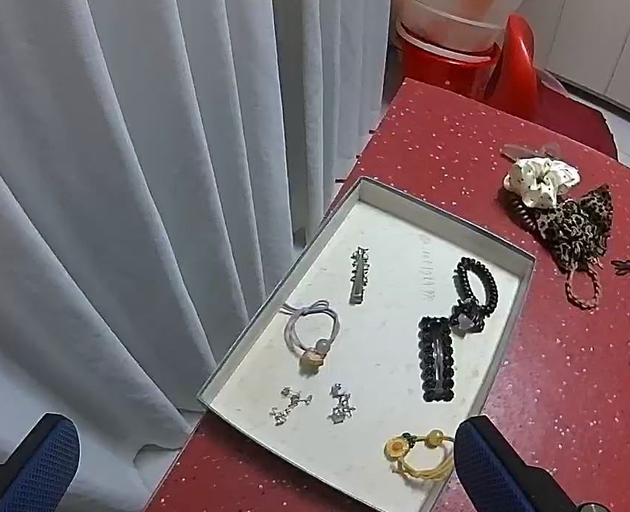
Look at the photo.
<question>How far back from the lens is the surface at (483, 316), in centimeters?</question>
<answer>41 cm</answer>
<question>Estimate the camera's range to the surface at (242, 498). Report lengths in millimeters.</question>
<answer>322 mm</answer>
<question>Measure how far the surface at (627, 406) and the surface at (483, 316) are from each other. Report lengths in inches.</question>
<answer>8 in</answer>
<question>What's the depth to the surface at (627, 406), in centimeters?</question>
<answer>36 cm</answer>
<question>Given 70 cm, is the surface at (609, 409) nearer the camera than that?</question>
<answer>yes</answer>
